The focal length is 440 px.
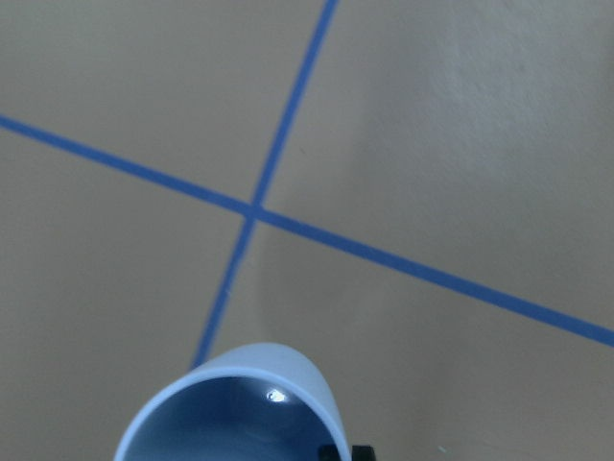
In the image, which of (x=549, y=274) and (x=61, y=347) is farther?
(x=61, y=347)

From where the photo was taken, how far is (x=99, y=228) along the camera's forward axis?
0.394 metres

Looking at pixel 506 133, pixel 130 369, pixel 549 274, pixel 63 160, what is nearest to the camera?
pixel 549 274

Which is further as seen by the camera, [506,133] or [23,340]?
[23,340]

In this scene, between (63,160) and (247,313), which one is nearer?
(247,313)

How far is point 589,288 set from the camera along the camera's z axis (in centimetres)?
31.1

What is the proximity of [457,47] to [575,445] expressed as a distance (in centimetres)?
30.5

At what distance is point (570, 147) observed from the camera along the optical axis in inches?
12.91

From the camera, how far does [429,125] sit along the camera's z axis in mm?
352

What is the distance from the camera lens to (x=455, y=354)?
32.2 centimetres

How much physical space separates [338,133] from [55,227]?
26.3 cm

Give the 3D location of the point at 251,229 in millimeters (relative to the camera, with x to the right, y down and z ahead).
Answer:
(-46, 0, 366)

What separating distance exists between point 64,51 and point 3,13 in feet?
0.306

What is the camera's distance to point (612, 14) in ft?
1.108

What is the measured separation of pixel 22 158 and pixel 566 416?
490mm

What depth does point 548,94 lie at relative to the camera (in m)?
0.338

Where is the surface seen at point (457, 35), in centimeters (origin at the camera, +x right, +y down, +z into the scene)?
(12.2, -15.7, 35.9)

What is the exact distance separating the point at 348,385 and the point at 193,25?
340 mm

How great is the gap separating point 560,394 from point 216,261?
10.75 inches

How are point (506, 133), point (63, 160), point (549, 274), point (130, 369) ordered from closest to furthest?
point (549, 274) → point (506, 133) → point (130, 369) → point (63, 160)

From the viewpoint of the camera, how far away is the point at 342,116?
0.368 meters

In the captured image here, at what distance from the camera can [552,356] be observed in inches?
12.16

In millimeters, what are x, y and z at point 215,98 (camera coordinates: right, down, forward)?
(-81, -115, 391)
